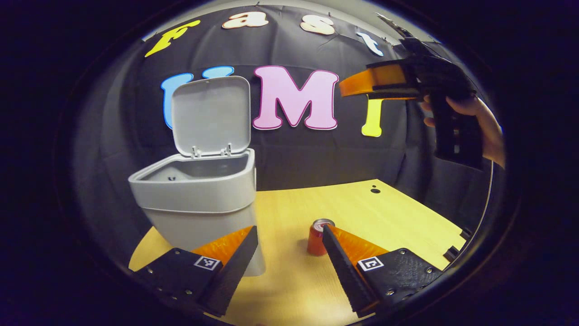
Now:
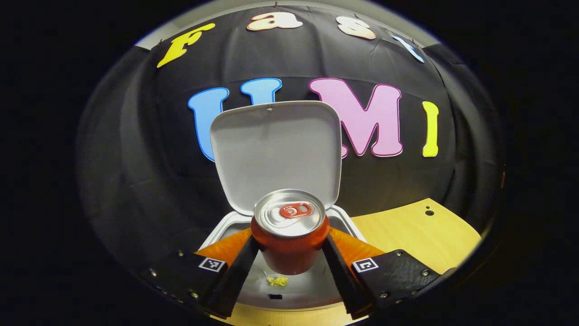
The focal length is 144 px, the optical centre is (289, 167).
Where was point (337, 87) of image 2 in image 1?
[278, 72]
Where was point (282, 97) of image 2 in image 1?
hidden
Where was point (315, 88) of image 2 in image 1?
[259, 73]
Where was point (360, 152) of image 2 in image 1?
[293, 123]
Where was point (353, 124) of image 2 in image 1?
[287, 101]
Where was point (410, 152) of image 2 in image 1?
[348, 130]
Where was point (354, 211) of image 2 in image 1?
[296, 182]
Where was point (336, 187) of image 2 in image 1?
[248, 134]
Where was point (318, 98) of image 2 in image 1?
[257, 80]
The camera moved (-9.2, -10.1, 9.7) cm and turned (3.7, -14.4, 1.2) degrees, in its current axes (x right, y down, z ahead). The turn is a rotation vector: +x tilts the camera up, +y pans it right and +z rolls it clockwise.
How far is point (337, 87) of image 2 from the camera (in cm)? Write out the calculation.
In image 1: (278, 72)
Lens distortion: too large to triangulate
Estimated depth ≈ 38.1 cm
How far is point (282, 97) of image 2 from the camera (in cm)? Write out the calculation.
In image 1: hidden, so can't triangulate
Estimated depth ≈ 40.7 cm
